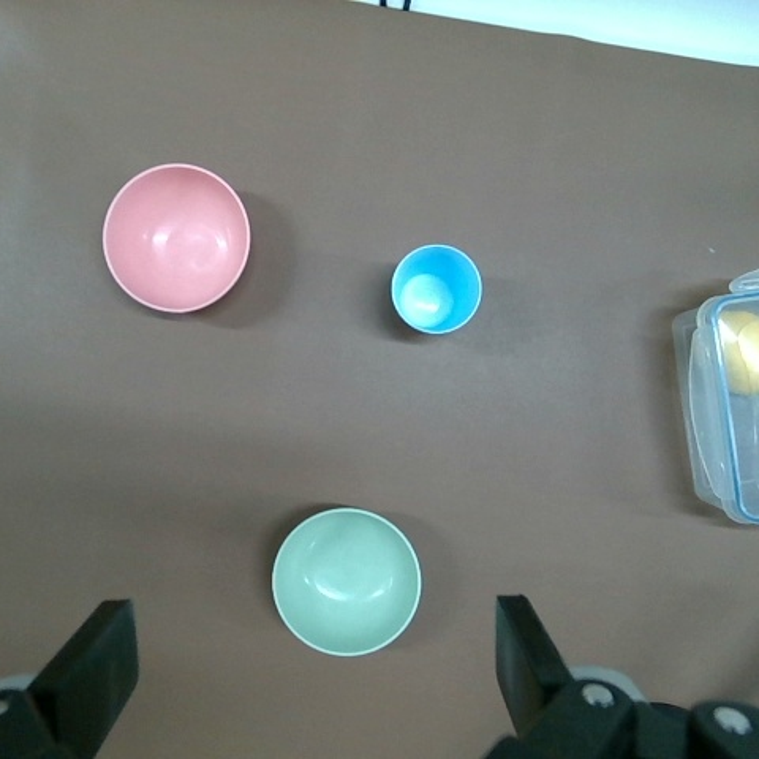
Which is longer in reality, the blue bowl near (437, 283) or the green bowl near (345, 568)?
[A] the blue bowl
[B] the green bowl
[B]
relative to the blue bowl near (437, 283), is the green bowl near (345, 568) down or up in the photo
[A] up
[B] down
[B]
